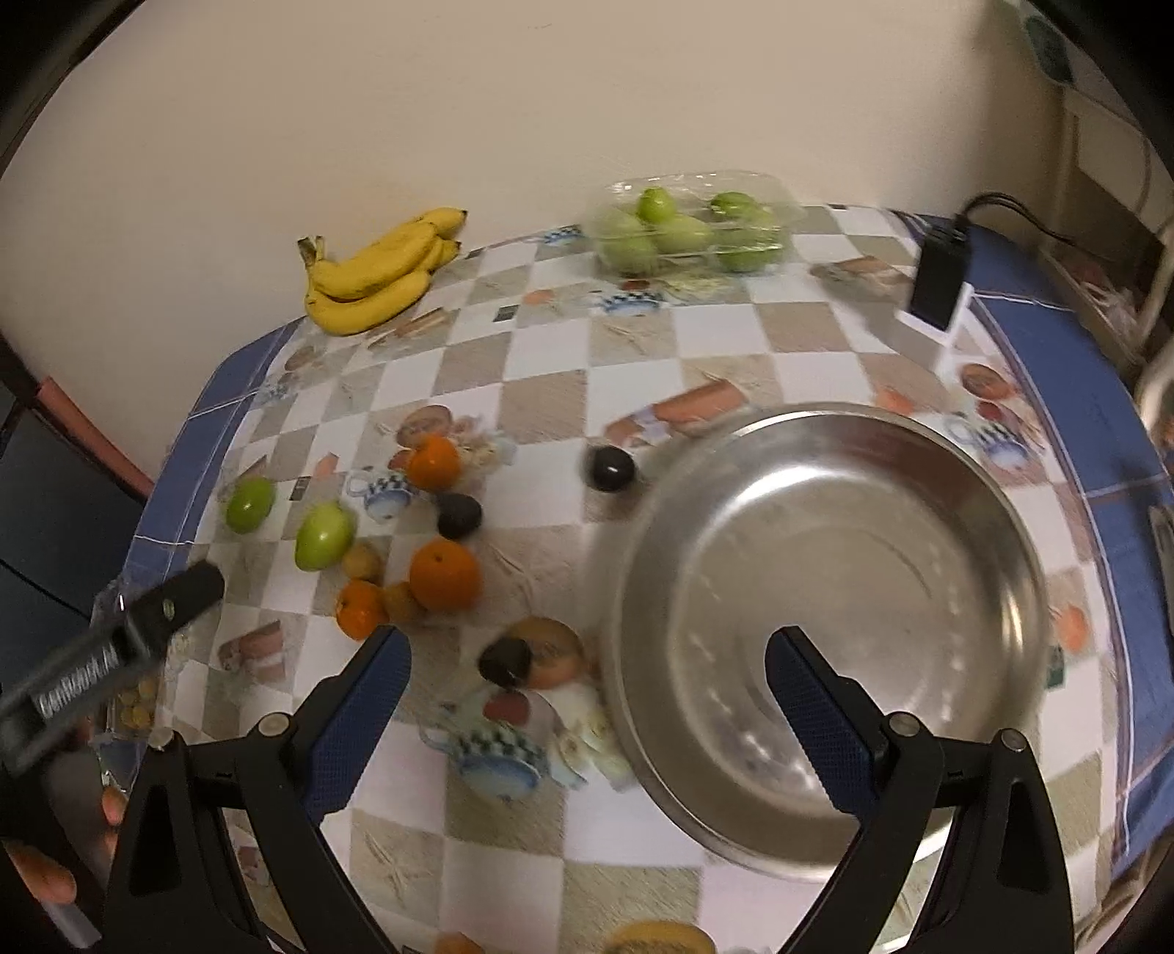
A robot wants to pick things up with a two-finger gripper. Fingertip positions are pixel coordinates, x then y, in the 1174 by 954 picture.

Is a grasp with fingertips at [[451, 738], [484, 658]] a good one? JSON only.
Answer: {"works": false, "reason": "finger_hits_object"}

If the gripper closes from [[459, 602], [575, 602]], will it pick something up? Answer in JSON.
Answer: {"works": false, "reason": "misses"}

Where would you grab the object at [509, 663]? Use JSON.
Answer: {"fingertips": [[493, 704], [528, 620]]}

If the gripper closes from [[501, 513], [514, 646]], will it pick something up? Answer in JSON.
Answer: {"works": false, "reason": "misses"}

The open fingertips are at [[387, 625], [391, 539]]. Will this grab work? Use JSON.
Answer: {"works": false, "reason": "misses"}

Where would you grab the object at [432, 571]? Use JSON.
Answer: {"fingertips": [[451, 652], [454, 522]]}

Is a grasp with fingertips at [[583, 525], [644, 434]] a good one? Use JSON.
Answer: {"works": true}

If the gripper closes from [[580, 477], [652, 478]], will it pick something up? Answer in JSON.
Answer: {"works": true}

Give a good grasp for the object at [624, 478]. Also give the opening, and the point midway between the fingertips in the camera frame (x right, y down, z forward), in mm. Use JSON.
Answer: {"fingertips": [[577, 489], [653, 462]], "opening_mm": 48, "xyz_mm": [18, -17, 263]}

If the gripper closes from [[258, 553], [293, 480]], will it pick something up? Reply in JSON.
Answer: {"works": false, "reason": "misses"}

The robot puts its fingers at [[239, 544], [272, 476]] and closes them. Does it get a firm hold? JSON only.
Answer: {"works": true}

